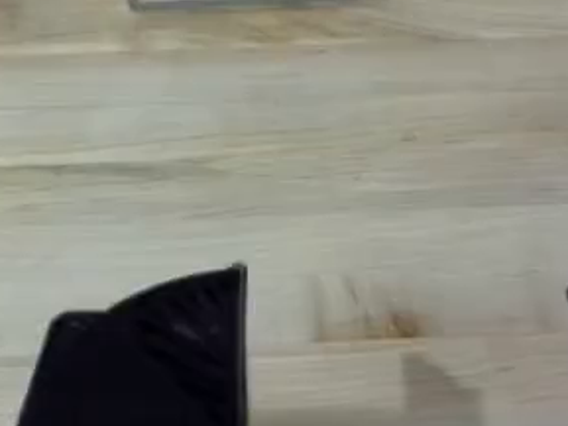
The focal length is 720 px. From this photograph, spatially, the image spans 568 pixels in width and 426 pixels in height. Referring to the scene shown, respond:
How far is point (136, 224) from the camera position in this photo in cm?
50.6

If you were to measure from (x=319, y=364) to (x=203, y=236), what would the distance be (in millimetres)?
120

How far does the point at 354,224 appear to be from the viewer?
0.513 m

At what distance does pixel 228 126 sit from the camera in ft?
1.757

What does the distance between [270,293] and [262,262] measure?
0.91 inches

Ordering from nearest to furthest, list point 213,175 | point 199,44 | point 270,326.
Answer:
point 270,326 < point 213,175 < point 199,44

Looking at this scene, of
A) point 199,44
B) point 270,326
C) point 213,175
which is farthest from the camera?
point 199,44

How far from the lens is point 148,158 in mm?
524

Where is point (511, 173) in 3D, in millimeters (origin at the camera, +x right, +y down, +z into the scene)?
(166, -28, 532)

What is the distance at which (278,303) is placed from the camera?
1.611 ft

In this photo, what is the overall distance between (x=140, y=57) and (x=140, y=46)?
1.0 centimetres

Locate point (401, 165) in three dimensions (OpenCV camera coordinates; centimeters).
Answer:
(8.6, -3.4, 53.0)

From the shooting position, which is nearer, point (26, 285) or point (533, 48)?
point (26, 285)

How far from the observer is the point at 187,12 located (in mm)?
568

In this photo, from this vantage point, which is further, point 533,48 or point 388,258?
point 533,48

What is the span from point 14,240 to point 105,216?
65 millimetres

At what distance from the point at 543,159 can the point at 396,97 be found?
11.7 cm

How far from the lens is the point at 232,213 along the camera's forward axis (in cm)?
51.2

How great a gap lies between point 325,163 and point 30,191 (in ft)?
0.706

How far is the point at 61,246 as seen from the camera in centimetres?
49.8

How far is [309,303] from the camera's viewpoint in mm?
492

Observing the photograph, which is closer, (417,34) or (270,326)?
(270,326)

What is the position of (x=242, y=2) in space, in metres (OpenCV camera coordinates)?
(-0.033, -0.166, 0.572)
